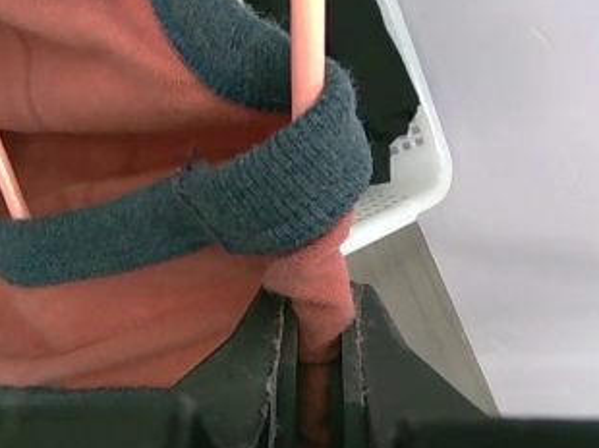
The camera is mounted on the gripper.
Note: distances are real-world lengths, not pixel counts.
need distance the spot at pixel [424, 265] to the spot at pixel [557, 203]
16.9 centimetres
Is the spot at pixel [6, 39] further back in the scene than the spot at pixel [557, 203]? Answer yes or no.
No
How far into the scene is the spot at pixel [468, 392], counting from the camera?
74.3 centimetres
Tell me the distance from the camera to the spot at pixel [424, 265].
75.4 centimetres
